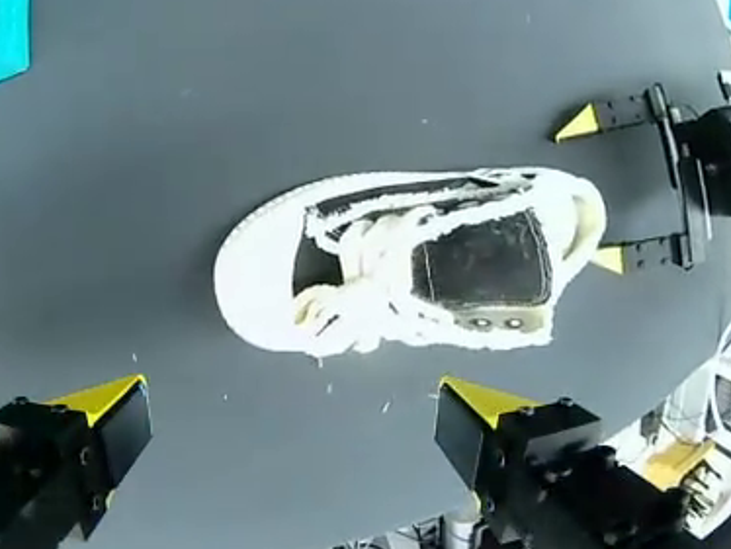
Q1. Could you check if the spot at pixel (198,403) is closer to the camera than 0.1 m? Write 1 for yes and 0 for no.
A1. 0

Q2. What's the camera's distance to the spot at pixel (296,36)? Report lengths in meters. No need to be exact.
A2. 0.24 m.

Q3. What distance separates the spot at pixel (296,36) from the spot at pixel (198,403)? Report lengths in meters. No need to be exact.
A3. 0.26 m.

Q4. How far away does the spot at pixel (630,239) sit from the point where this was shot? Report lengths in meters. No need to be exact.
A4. 0.33 m.

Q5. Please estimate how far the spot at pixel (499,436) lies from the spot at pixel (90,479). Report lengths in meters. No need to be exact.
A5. 0.09 m.

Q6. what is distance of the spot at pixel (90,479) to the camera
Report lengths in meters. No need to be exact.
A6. 0.07 m.

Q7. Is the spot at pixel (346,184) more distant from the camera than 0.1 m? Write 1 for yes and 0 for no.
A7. 1

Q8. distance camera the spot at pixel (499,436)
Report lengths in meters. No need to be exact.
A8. 0.08 m.

